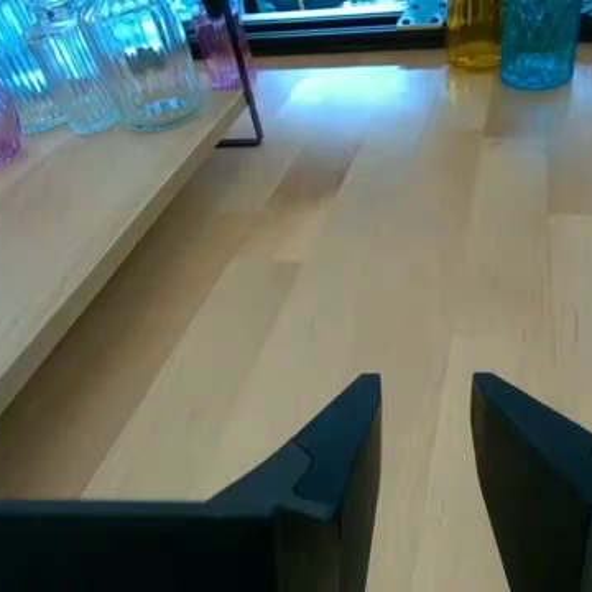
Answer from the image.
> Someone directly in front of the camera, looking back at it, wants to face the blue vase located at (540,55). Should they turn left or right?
left
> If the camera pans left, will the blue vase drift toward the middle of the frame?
no
